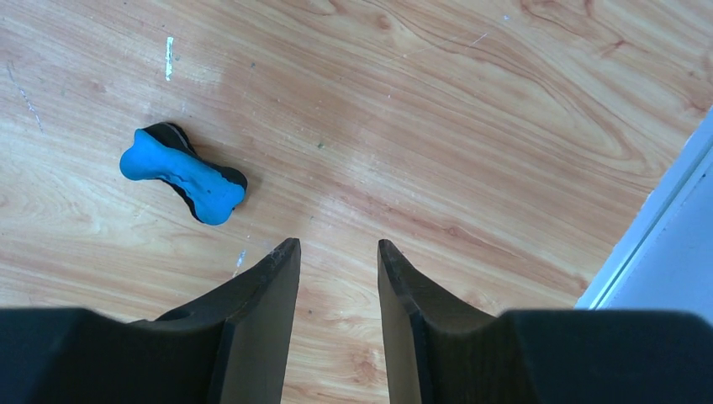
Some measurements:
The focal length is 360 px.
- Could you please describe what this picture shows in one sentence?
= A dark two-fingered gripper is above a light wood-grain surface with a blue and black bone-shaped object on the left and part of a light blue box-like object on the right.
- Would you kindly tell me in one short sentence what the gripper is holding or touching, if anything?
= The gripper isn't holding or touching anything.
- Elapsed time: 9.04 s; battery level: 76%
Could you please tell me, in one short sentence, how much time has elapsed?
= The elapsed time is 9.04 s.
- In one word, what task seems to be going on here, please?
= Picking
- please estimate depth for the point located at (664, 210)
Answer in cm. Leave out the unit.
= 32.5
